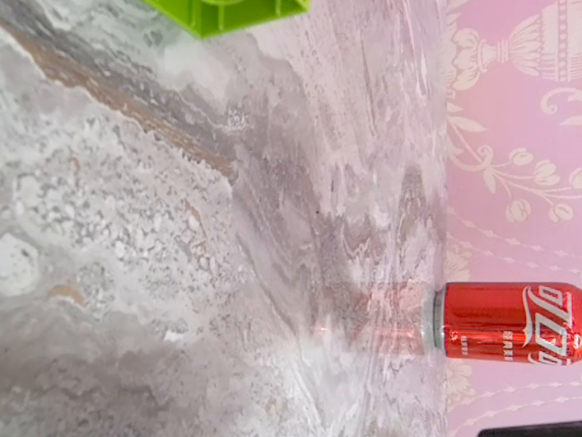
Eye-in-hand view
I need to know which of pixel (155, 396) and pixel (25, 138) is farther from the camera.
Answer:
pixel (155, 396)
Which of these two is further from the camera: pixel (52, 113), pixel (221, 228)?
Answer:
pixel (221, 228)
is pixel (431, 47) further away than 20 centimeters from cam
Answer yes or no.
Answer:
yes
